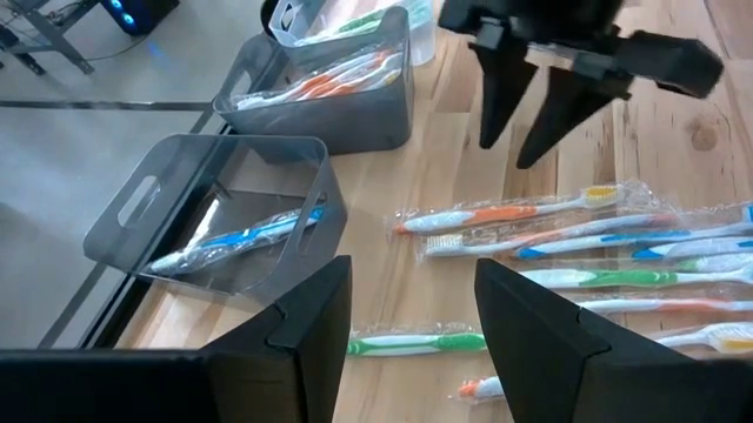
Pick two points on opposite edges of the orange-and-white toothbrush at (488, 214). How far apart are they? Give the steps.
Physical span ≈ 18.9 cm
Edge pixels: (395, 230), (623, 192)
Apparent span = √((623 − 395)² + (230 − 192)²) = 231 px
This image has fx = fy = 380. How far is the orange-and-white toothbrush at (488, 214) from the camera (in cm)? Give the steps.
Depth = focal length × physical span / apparent span = 380 × 18.9 / 231 = 31.1 cm
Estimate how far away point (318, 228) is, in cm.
30.8
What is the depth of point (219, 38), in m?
2.696
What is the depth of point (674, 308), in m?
0.249
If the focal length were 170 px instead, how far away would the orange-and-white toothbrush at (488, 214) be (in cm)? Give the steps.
Depth = focal length × physical span / apparent span = 170 × 18.9 / 231 = 13.9 cm
